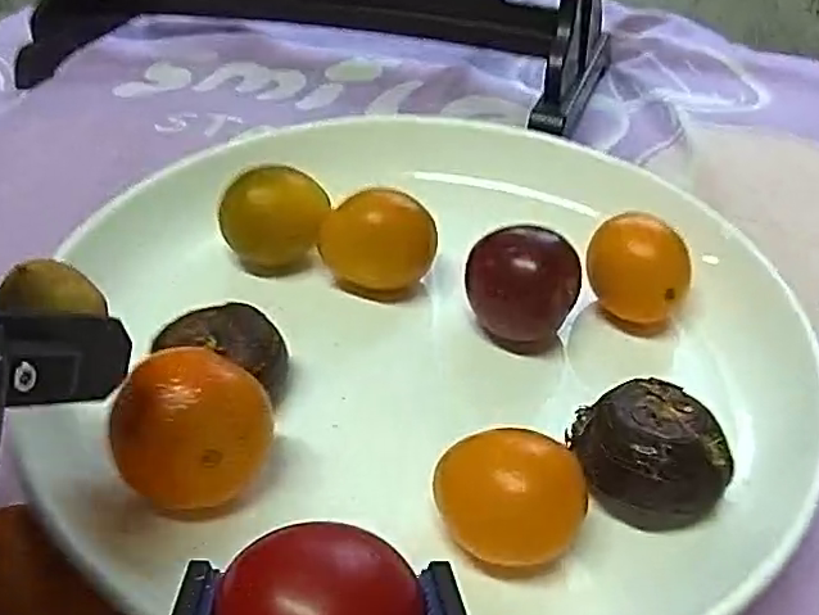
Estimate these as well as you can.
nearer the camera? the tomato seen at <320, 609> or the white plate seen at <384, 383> The tomato.
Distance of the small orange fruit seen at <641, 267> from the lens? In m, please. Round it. 0.25 m.
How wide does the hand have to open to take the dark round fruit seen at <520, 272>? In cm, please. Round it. 4 cm.
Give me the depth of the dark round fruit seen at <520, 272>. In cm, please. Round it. 24 cm.
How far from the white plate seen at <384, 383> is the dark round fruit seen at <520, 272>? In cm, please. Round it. 6 cm.
